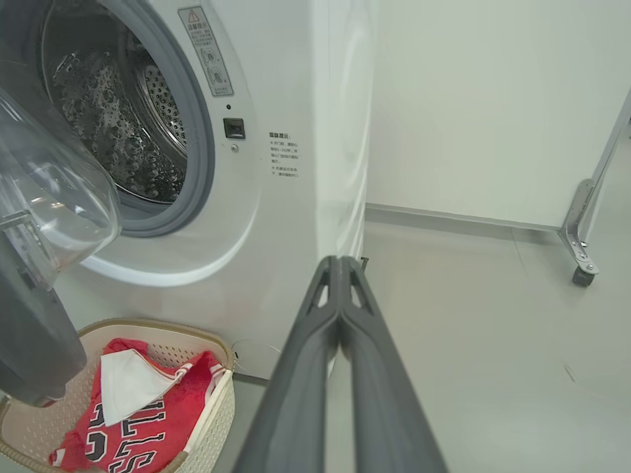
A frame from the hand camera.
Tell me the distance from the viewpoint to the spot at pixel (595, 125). 742 millimetres
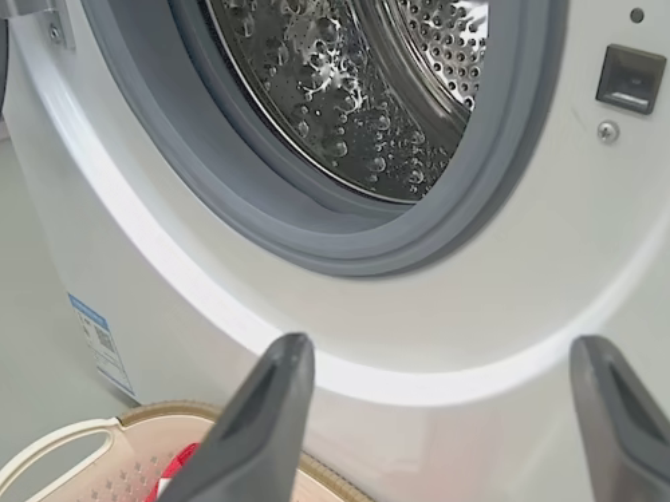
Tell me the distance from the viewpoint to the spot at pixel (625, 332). 253 millimetres
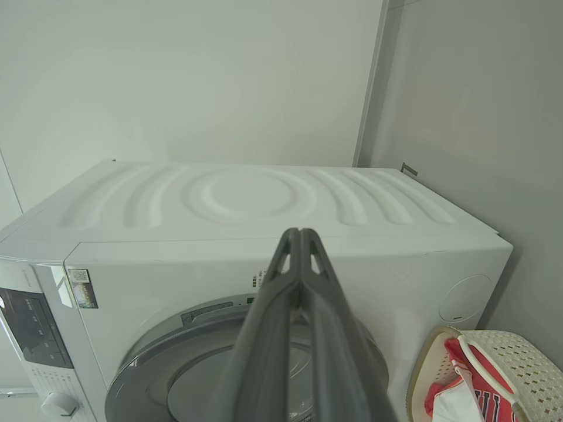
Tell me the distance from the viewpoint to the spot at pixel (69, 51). 507 millimetres
